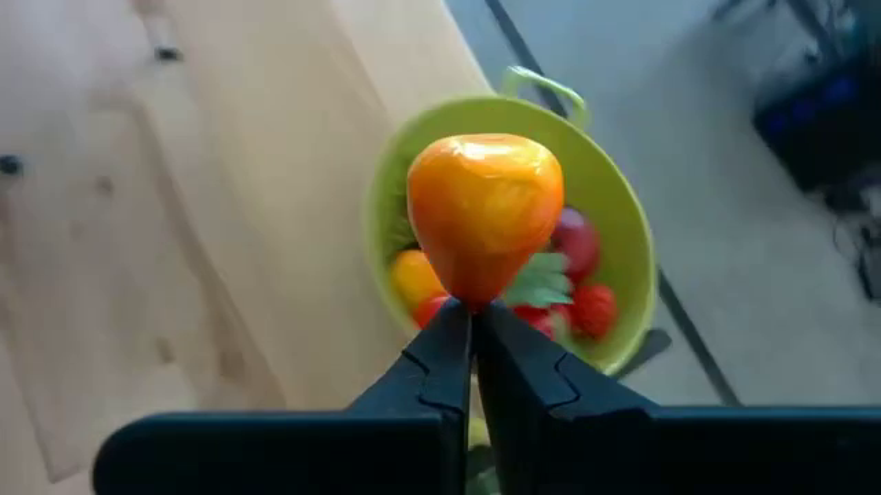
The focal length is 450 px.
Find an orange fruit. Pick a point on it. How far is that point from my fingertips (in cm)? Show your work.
Where the fingertips would meet: pixel (480, 321), depth ≈ 10.9 cm
Orange fruit: pixel (485, 178), depth ≈ 8.6 cm
Forward = object depth - fingertip depth = 8.6 - 10.9 = -2.3 cm
Right of the fingertips ≈ -0.1 cm
Down from the fingertips ≈ -3.1 cm
Straight-line distance = √(forward² + right² + down²) = √((-2.3)² + (-0.1)² + (-3.1)²) = 3.9 cm
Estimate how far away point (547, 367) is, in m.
0.071
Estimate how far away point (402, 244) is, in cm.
23.0
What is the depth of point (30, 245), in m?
0.328
